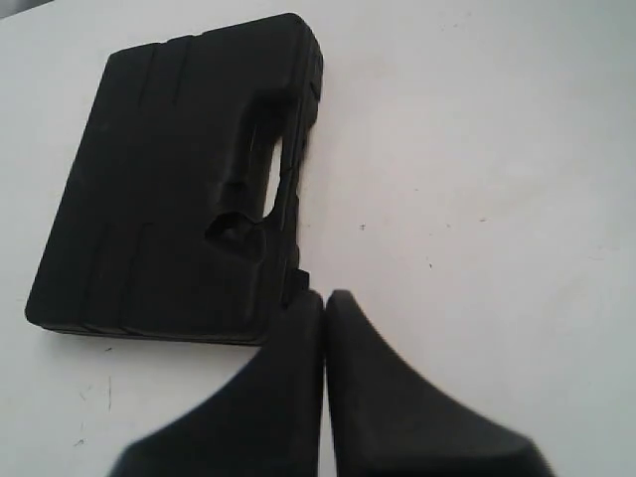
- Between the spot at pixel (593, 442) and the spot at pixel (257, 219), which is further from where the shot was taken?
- the spot at pixel (257, 219)
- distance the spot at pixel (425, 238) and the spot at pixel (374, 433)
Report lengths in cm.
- 30.5 cm
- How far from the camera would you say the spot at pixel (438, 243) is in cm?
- 35.0 cm
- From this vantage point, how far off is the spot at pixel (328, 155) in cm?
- 41.2 cm
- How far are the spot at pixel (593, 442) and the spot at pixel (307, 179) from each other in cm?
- 26.4 cm
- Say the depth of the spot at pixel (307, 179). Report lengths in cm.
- 41.1 cm
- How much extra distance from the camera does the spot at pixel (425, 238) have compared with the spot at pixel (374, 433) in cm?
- 29.6 cm
